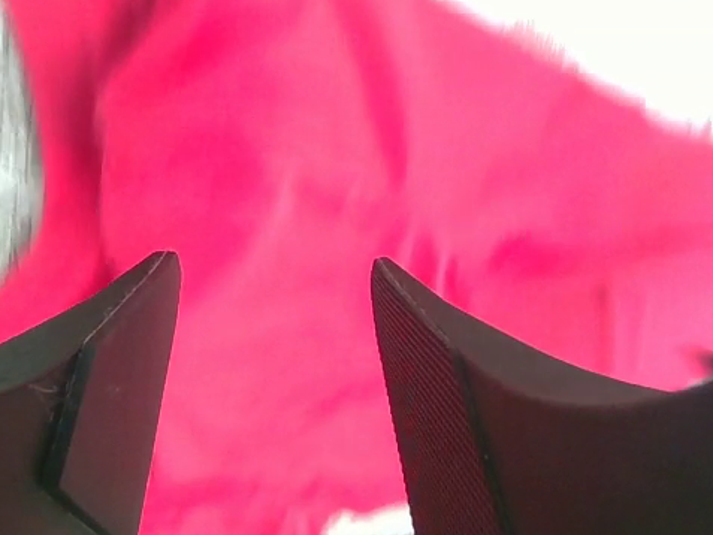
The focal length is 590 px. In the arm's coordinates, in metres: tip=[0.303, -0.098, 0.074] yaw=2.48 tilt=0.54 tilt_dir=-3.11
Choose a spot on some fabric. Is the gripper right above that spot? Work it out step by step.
Fabric: at (262, 106)
Where the gripper would land: (198, 168)
Gap right in the picture ≈ 0.023 m
Gap up in the picture ≈ 0.018 m
Picture right, in the arm's axes = (cos(yaw), sin(yaw)) = (cos(2.48), sin(2.48)) = (-0.789, 0.614)
Picture up, in the arm's axes = (-sin(yaw), cos(yaw)) = (-0.614, -0.789)
Move = gap right * picture right + gap up * picture up = 0.023 * (-0.789, 0.614) + 0.018 * (-0.614, -0.789) = (-0.029, 0.000) m
Target = tip + move = (0.303, -0.098) + (-0.029, 0.000) = (0.274, -0.098) m
Length of the move = sqrt((-0.029)^2 + 0.000^2) = 0.029 m
Lined up (within 0.02 m)? 0.029 >= 0.02, so no
